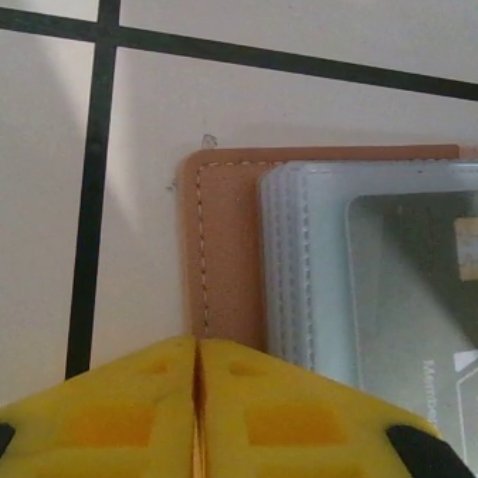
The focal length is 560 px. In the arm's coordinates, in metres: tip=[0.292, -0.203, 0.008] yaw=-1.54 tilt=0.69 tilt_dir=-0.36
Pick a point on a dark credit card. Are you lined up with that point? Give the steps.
Dark credit card: pixel (475, 302)
Going straight down, the gripper lands at: (191, 362)
Error right in the picture: about 0.050 m
Error up in the picture: about 0.009 m
Picture right, in the arm's axes = (cos(yaw), sin(yaw)) = (cos(-1.54), sin(-1.54)) = (0.031, -1.000)
Picture up, in the arm's axes = (-sin(yaw), cos(yaw)) = (1.000, 0.031)
Move = error right * picture right + error up * picture up = 0.050 * (0.031, -1.000) + 0.009 * (1.000, 0.031) = (0.011, -0.050) m
New position = tip + move = (0.292, -0.203) + (0.011, -0.050) = (0.303, -0.253) m
Length of the move = sqrt(0.011^2 + (-0.050)^2) = 0.051 m
Lined up (within 0.02 m)? 0.051 >= 0.02, so no
